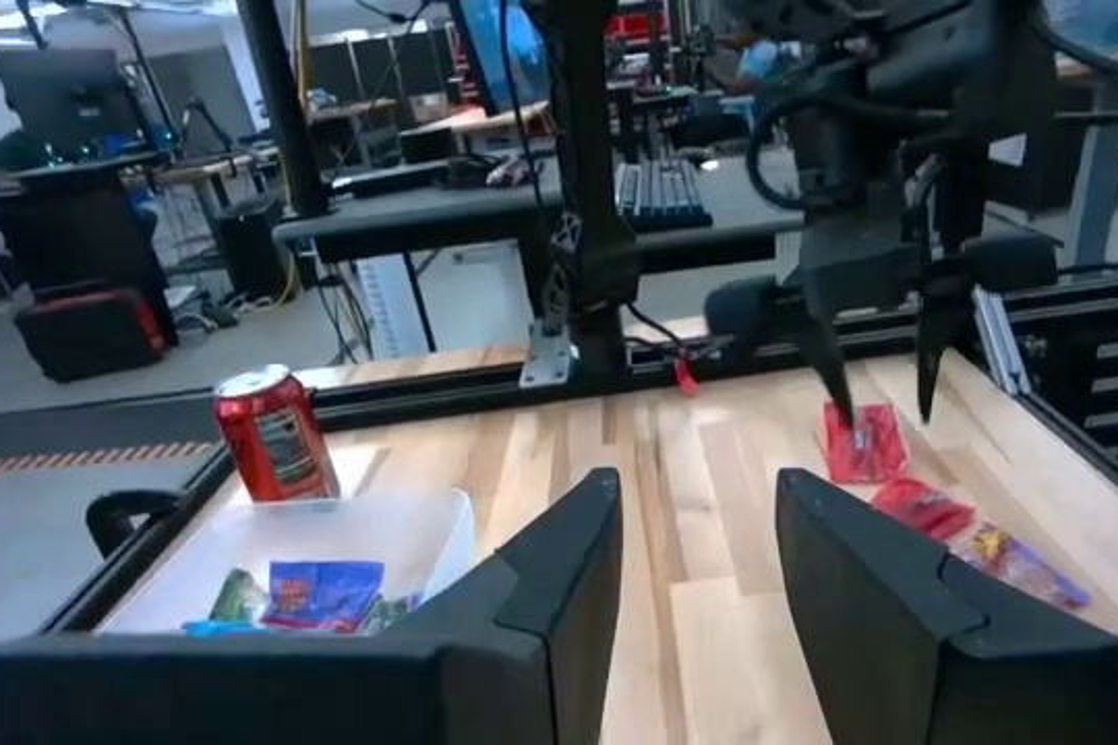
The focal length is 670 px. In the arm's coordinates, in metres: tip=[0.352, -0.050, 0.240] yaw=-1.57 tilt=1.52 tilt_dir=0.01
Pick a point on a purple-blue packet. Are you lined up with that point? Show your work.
Purple-blue packet: pixel (324, 590)
Where the gripper would land if it went straight down: below the image
Gap right in the image ≈ -0.237 m
Gap up in the image ≈ 0.247 m
Image right, in the arm's axes = (cos(yaw), sin(yaw)) = (cos(-1.57), sin(-1.57)) = (0.001, -1.000)
Image up, in the arm's axes = (-sin(yaw), cos(yaw)) = (1.000, 0.001)
Move = gap right × image right + gap up × image up = -0.237 × (0.001, -1.000) + 0.247 × (1.000, 0.001) = (0.247, 0.237) m
New position = tip + move = (0.352, -0.050) + (0.247, 0.237) = (0.599, 0.187) m
Distance to move = √(0.247² + 0.237²) = 0.342 m
Lined up (within 0.02 m)? 0.342 ≥ 0.02, so no
